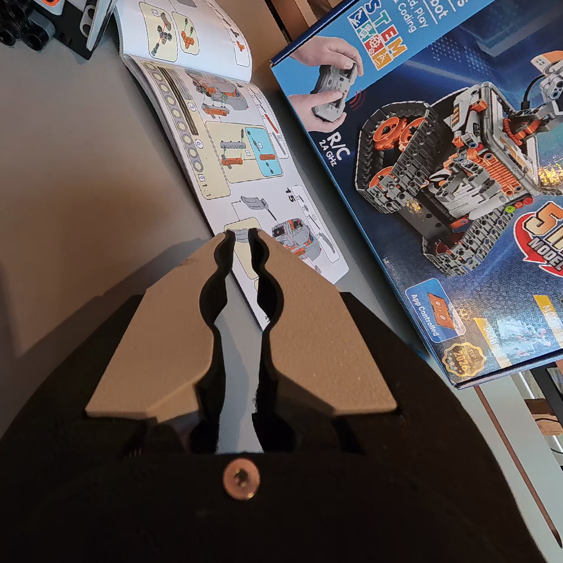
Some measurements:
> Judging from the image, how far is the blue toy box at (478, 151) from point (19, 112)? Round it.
Around 29 centimeters
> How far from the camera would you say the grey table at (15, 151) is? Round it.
Around 11 centimeters
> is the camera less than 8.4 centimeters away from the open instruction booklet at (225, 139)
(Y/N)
N
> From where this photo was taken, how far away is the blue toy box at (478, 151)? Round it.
Around 25 centimeters
